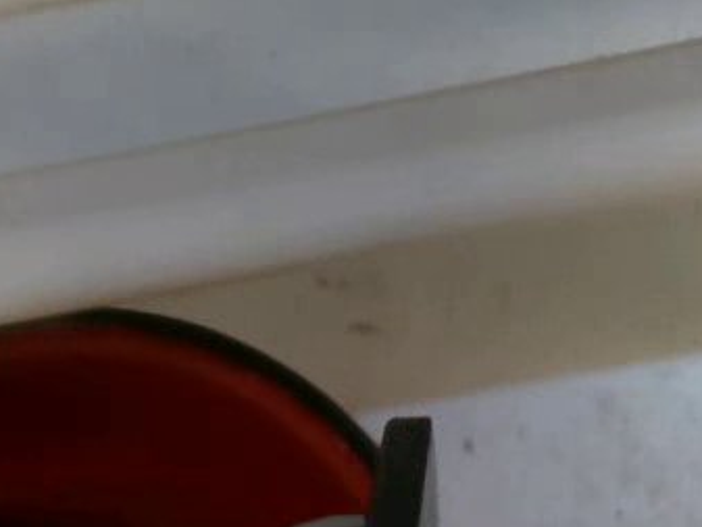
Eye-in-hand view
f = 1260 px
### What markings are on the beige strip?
The beige strip has a few small dark smudges on it.

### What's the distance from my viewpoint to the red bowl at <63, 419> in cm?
Depth: 27.4 centimetres.

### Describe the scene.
A blurry close-up shows part of a round red container with a dark rim at the lower left. A black gripper finger is at the bottom edge beside it. Behind them are pale white, grey and beige bands, with dark specks on the white surface at the lower right.

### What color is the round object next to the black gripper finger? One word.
Red

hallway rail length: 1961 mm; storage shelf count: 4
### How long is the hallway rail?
The hallway rail is 1961 mm long.

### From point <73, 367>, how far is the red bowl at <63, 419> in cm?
Estimated: 2.4 centimetres.

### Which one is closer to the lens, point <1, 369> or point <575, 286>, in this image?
Pretty sure it's point <1, 369>.

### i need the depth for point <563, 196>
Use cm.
Somewhere near 18.7 centimetres.

